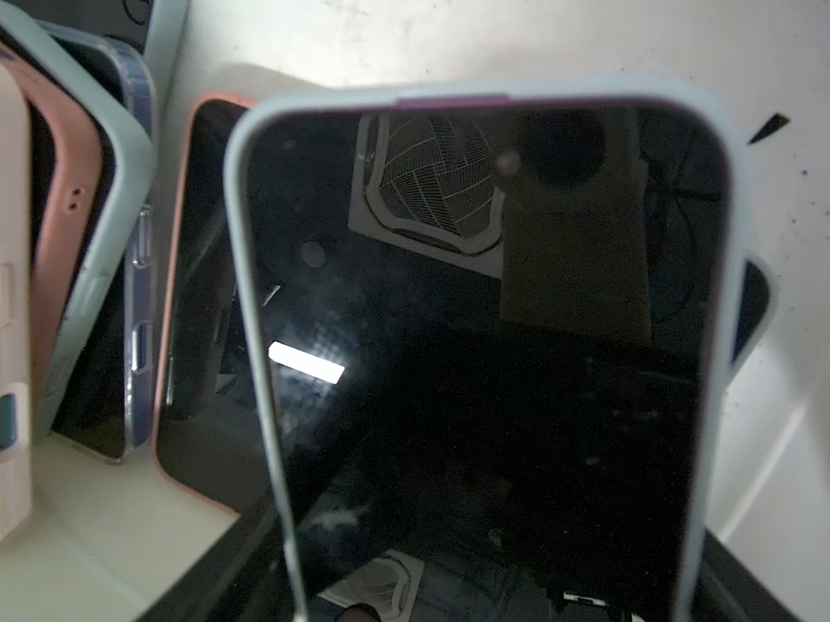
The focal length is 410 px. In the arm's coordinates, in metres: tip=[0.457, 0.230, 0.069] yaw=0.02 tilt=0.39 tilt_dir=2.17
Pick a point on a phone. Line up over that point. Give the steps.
Phone: at (120, 200)
Going straight down, the gripper lands at: (487, 410)
Offset right in the image ~ -0.114 m
Offset up in the image ~ 0.065 m
Image right, in the arm's axes = (cos(yaw), sin(yaw)) = (cos(0.02), sin(0.02)) = (1.000, 0.020)
Image up, in the arm's axes = (-sin(yaw), cos(yaw)) = (-0.020, 1.000)
Move = offset right * image right + offset up * image up = -0.114 * (1.000, 0.020) + 0.065 * (-0.020, 1.000) = (-0.115, 0.063) m
Target = tip + move = (0.457, 0.230) + (-0.115, 0.063) = (0.342, 0.293) m
Distance to move = sqrt((-0.115)**2 + 0.063**2) = 0.131 m
Lined up already (within 0.02 m)? 0.131 >= 0.02, so no
